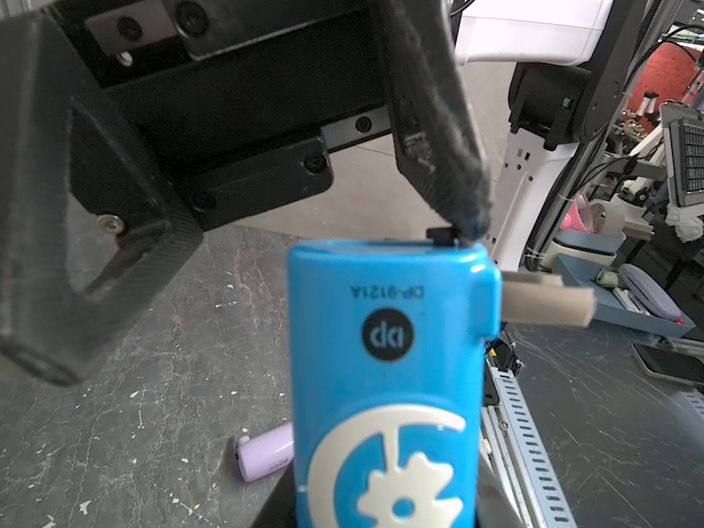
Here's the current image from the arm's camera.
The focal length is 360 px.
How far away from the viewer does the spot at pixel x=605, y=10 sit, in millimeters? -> It's about 284 mm away.
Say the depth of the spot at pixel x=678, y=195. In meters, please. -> Close to 0.586 m.
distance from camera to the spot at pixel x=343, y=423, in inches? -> The spot at pixel x=343, y=423 sits about 2.4 in away.
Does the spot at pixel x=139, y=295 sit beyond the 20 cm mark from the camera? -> No
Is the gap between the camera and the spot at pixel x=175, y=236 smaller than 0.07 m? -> No
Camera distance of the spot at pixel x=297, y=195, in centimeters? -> 12.9 cm, roughly.
